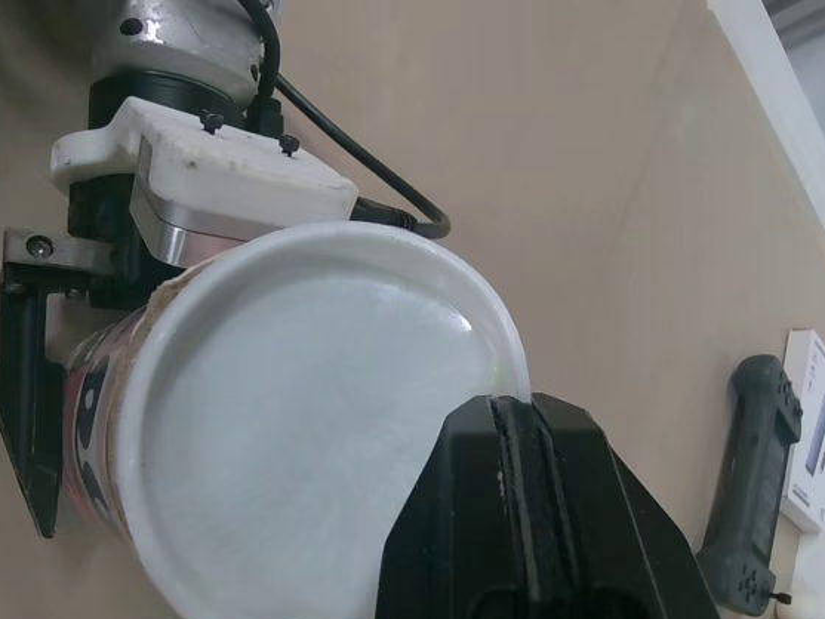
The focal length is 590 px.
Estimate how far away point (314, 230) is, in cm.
9.2
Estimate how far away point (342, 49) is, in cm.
27.2
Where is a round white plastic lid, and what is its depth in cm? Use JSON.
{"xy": [294, 385], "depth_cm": 9.7}
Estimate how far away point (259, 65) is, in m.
0.20
